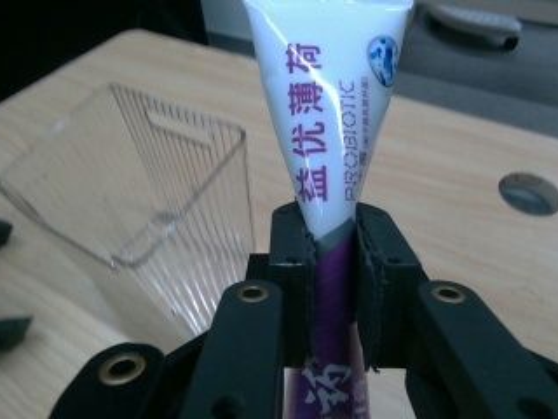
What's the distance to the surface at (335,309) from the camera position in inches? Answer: In camera coordinates, the surface at (335,309) has a depth of 3.6 in.
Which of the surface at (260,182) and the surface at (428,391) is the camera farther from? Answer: Measured from the camera, the farther of the surface at (260,182) and the surface at (428,391) is the surface at (260,182).
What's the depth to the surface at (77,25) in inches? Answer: The distance between the camera and the surface at (77,25) comes out to 56.2 in.
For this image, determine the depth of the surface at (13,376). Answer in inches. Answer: The surface at (13,376) has a depth from the camera of 9.8 in.
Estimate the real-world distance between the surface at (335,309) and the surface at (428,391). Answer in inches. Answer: The distance from the surface at (335,309) to the surface at (428,391) is 1.2 in.
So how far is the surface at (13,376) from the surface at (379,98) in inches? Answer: The 3D distance between the surface at (13,376) and the surface at (379,98) comes to 11.2 in.
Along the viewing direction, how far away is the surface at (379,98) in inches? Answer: From the viewpoint of this photo, the surface at (379,98) is 3.3 in away.
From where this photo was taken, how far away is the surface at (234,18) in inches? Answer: From where the picture was taken, the surface at (234,18) is about 60.3 in away.
